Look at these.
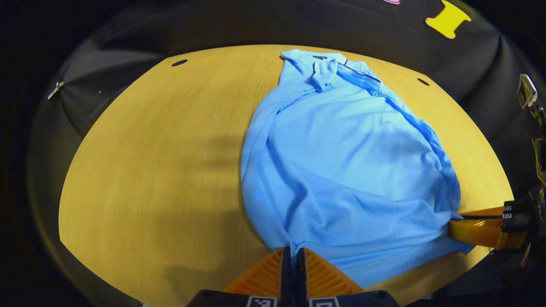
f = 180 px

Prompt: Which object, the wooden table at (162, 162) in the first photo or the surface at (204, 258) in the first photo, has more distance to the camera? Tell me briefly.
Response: the wooden table at (162, 162) in the first photo

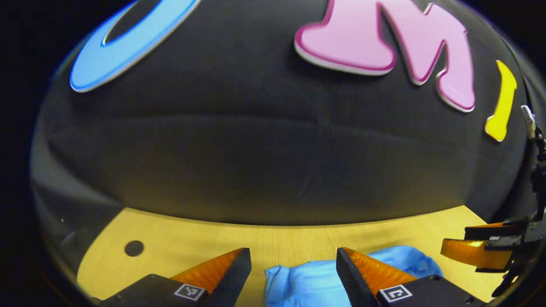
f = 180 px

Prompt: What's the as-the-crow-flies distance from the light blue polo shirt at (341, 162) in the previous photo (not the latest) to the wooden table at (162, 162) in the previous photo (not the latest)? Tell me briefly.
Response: roughly 21.7 centimetres

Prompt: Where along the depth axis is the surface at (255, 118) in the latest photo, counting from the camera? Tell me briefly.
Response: About 18.4 centimetres from the camera.

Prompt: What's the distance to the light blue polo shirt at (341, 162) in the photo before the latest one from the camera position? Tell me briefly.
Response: 19.0 centimetres or so.

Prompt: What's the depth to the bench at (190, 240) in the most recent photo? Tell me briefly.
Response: 27.9 centimetres.

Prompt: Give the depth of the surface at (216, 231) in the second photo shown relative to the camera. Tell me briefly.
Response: Roughly 31.0 centimetres from the viewpoint.

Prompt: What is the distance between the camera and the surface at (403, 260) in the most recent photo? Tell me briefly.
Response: Estimated at 20.5 centimetres.

